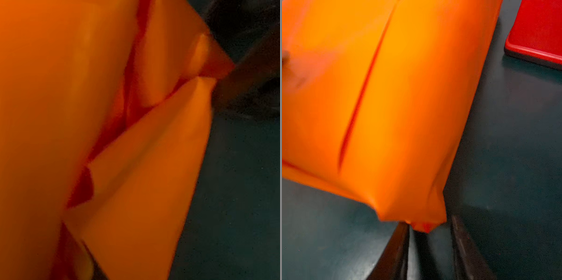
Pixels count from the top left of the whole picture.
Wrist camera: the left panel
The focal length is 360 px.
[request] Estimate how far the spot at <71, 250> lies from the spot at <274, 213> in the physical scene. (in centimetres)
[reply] 7.9 centimetres or so.
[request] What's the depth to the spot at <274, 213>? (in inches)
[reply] 5.6 inches or so.
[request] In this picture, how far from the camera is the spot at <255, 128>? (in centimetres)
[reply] That's 14.5 centimetres.
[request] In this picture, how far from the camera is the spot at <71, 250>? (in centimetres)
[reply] Close to 8.3 centimetres.
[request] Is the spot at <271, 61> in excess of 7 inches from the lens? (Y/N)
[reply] N
